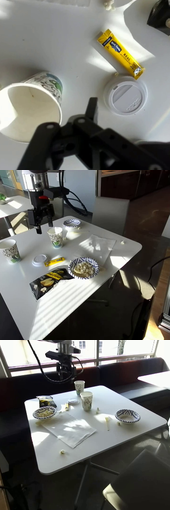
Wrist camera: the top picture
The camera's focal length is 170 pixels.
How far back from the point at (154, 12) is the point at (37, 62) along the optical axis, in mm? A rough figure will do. 48
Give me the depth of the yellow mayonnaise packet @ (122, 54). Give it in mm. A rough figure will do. 314
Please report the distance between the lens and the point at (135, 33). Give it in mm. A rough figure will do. 311
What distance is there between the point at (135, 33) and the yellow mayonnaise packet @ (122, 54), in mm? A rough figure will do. 46
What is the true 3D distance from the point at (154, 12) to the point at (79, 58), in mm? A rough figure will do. 157
